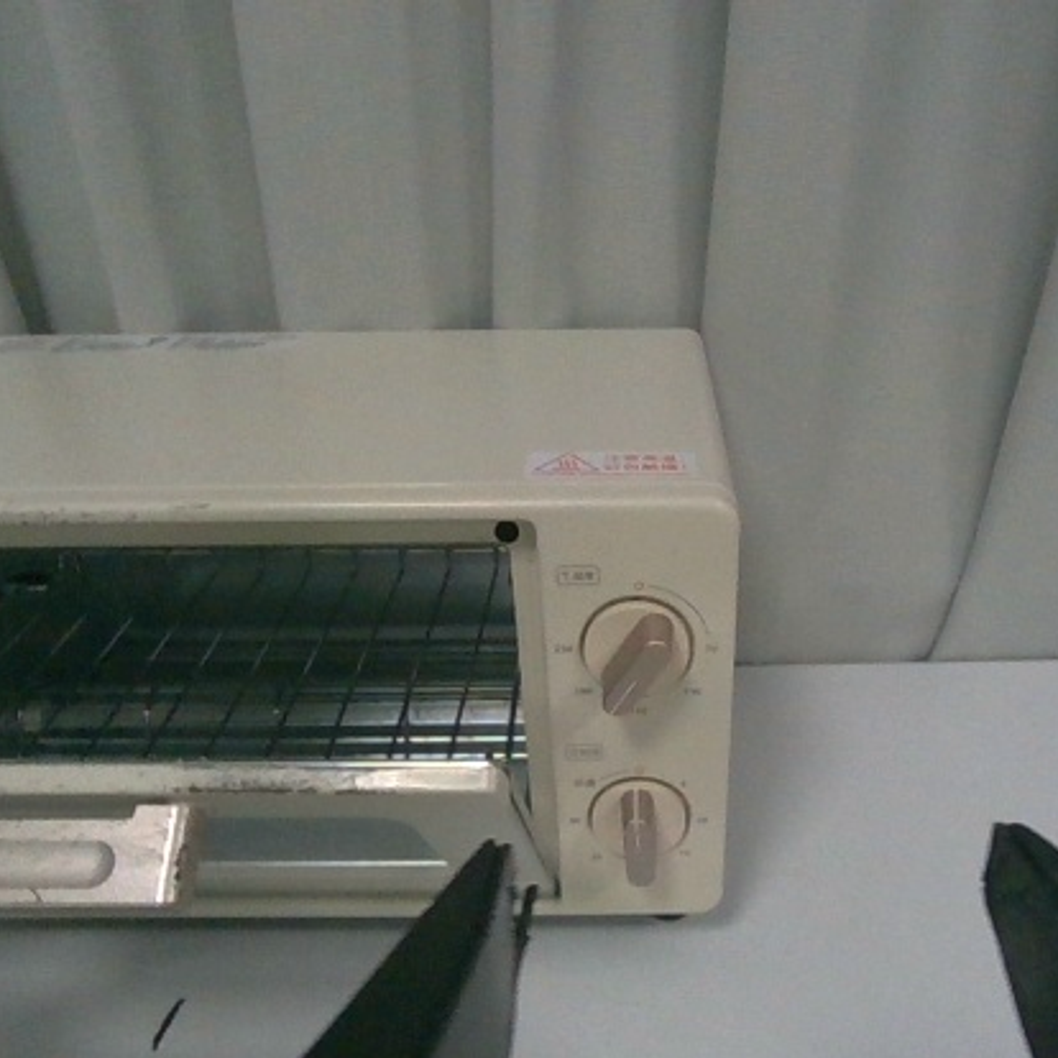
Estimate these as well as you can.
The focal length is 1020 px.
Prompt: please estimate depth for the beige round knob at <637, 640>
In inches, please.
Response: The camera is 12.7 in from the beige round knob at <637, 640>.

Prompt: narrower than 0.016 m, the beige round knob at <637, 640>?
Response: No

